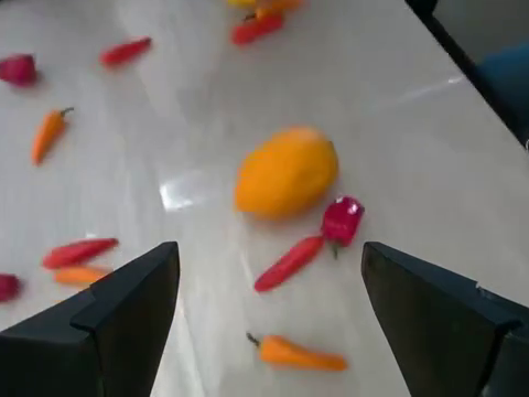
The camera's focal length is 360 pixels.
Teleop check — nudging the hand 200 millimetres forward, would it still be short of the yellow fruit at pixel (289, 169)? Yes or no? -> no
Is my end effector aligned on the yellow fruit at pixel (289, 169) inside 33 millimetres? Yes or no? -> yes
